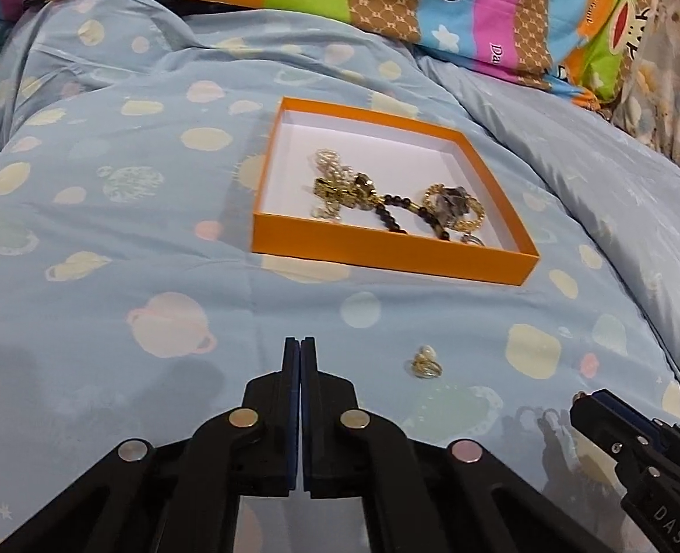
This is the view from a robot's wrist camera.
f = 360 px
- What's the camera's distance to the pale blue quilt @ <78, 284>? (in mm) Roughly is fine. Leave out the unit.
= 173
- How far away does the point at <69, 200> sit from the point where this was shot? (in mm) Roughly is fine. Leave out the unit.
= 214
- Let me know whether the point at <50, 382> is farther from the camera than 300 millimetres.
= No
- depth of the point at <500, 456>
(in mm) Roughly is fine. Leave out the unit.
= 162
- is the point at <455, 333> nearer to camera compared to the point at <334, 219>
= Yes
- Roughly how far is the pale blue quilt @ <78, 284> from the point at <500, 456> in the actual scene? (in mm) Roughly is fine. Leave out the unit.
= 259
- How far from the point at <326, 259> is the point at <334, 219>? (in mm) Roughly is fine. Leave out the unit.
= 47
